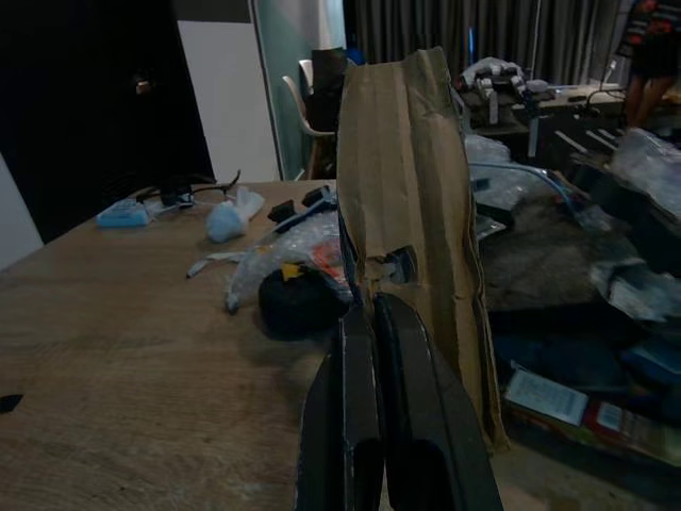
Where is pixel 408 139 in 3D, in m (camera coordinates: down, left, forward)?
(-0.038, -0.024, 0.148)

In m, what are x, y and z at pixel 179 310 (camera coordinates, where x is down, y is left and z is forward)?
(0.056, 0.148, 0.405)

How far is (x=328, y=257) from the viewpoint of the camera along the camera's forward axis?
353 mm

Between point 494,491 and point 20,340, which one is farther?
point 20,340

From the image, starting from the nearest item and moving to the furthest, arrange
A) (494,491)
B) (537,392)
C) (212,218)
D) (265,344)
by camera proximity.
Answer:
1. (494,491)
2. (537,392)
3. (265,344)
4. (212,218)

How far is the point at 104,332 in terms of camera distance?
15.20 inches

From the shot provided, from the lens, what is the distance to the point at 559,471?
0.727 ft

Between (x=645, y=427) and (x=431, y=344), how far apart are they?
0.642 feet

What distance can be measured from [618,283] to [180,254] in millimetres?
442

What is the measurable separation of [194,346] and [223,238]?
207 mm

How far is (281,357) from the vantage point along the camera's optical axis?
0.329 m

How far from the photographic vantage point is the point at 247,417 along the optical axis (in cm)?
27.7

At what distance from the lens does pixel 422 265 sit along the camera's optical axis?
13.2cm

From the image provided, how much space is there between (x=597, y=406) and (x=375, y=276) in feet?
0.562

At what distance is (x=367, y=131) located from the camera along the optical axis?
0.151 meters

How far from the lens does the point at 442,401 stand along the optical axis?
0.073 m

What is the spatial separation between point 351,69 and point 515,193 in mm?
222

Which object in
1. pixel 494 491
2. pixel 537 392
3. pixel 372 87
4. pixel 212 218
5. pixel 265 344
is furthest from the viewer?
pixel 212 218

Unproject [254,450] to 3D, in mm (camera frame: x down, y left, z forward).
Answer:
(117, 49, 253)

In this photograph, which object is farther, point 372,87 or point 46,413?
point 46,413

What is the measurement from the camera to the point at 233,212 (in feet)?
1.755

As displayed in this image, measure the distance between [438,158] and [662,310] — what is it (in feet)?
0.543

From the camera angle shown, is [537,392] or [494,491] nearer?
[494,491]
